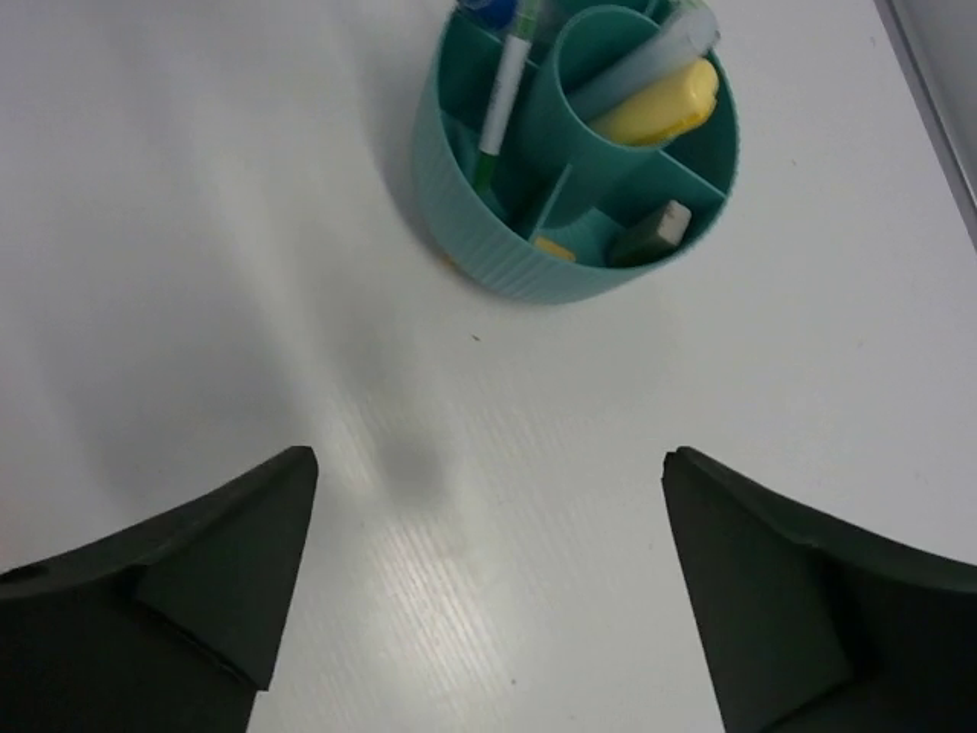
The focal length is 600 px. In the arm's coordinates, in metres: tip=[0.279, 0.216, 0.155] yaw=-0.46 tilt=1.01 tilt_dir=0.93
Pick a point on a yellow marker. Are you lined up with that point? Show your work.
Yellow marker: at (669, 107)
Where the gripper would land, going straight down: (397, 457)
Gap right in the image ≈ 0.087 m
Gap up in the image ≈ 0.135 m
Image right, in the arm's axes = (cos(yaw), sin(yaw)) = (cos(-0.46), sin(-0.46)) = (0.896, -0.444)
Image up, in the arm's axes = (-sin(yaw), cos(yaw)) = (0.444, 0.896)
Move = gap right × image right + gap up × image up = 0.087 × (0.896, -0.444) + 0.135 × (0.444, 0.896) = (0.138, 0.082) m
Target = tip + move = (0.279, 0.216) + (0.138, 0.082) = (0.417, 0.298) m
Length of the move = √(0.138² + 0.082²) = 0.161 m
Lined up (within 0.02 m)? 0.161 ≥ 0.02, so no
